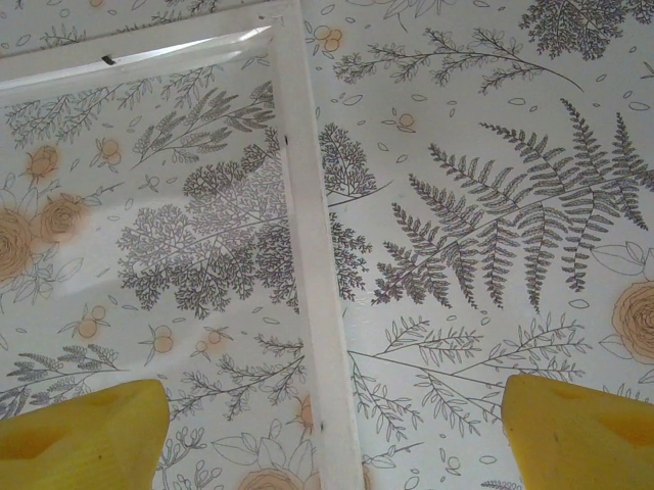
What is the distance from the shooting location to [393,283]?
0.210 metres

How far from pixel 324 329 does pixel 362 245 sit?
0.049 m

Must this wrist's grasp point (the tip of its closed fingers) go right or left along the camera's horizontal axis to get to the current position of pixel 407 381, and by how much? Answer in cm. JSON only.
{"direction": "right", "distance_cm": 3.9}

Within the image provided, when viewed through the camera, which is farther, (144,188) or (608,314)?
(144,188)

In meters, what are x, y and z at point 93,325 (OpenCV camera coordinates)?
(-0.137, 0.047, 0.229)

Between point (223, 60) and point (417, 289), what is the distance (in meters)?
0.173

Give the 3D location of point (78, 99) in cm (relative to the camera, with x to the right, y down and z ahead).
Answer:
(-15.6, -9.0, 24.4)

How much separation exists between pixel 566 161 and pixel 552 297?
0.071m

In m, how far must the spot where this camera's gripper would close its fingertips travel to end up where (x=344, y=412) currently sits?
0.124

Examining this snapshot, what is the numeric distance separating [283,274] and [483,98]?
144 millimetres

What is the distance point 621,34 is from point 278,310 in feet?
0.766

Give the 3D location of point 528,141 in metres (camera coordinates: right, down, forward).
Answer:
(0.105, -0.054, 0.209)

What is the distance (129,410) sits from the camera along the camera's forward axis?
78 mm

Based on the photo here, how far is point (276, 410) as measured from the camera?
0.694ft

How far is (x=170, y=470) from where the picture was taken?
216 mm

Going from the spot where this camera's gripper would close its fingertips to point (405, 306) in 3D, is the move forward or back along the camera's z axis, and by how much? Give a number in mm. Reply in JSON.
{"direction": "forward", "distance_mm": 115}

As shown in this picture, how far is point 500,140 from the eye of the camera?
21.1cm

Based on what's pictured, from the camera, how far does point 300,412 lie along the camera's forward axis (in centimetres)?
21.0

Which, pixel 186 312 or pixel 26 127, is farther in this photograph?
pixel 26 127

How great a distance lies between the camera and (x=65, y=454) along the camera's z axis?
61 millimetres

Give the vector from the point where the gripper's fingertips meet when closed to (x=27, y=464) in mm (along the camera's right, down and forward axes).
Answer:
(-46, -3, -35)

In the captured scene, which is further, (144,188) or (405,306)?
(144,188)

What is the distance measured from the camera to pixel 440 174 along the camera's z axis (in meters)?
0.213

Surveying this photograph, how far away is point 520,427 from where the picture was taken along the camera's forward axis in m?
0.087

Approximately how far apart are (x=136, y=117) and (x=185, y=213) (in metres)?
0.068
